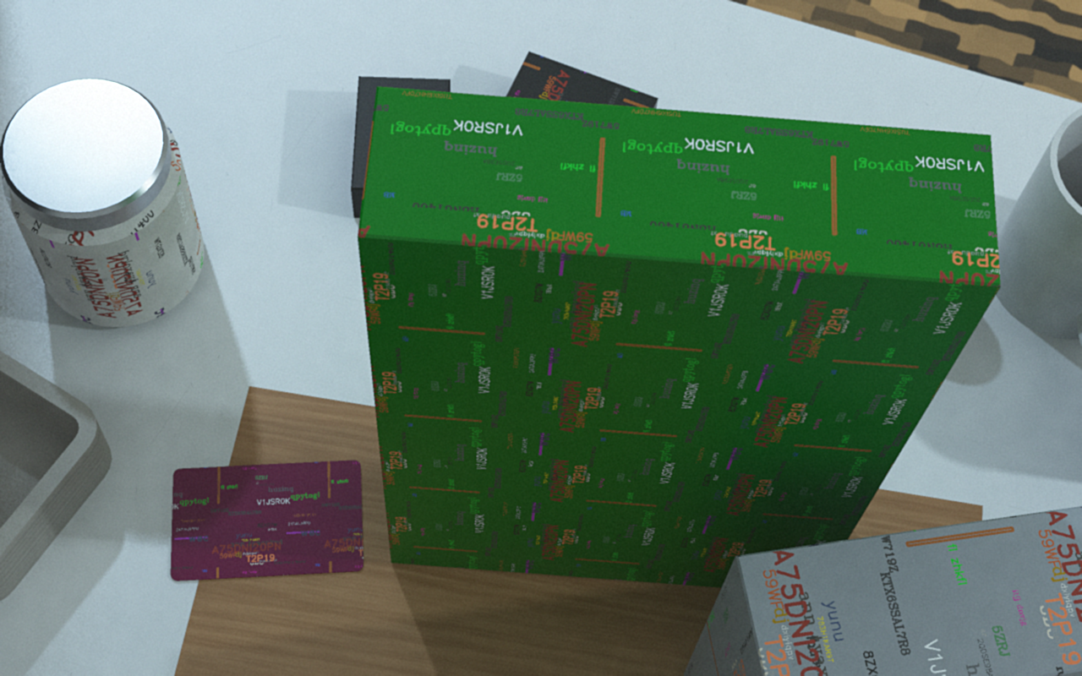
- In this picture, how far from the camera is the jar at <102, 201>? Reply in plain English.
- Somewhere near 72.9 centimetres.
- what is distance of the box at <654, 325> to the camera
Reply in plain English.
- It's roughly 54.6 centimetres from the lens.
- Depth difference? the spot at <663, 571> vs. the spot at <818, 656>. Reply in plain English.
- By about 16.0 centimetres.
